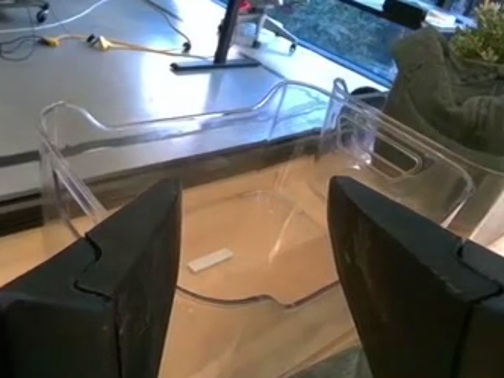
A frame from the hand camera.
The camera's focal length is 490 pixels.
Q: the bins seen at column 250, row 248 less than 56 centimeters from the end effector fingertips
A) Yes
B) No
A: A) Yes
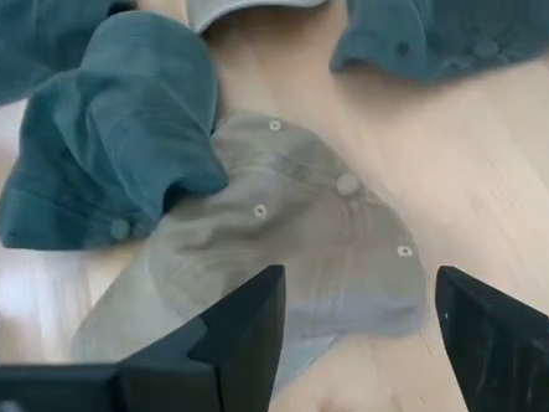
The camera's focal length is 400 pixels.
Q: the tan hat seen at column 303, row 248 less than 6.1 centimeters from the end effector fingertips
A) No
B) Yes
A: A) No
